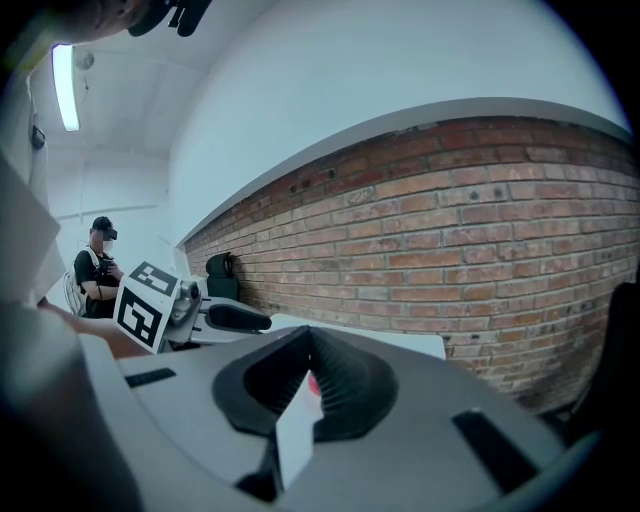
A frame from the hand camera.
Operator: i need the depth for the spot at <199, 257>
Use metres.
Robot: The spot at <199, 257> sits about 1.373 m away.
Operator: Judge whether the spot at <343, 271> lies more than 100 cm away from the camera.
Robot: No
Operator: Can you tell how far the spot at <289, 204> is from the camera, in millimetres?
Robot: Close to 634 mm.
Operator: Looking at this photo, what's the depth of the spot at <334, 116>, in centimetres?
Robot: Close to 33.1 cm.
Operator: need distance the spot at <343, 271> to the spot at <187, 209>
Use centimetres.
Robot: Roughly 138.8 cm in a straight line.
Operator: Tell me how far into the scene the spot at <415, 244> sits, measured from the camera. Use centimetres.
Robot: Close to 41.4 cm.
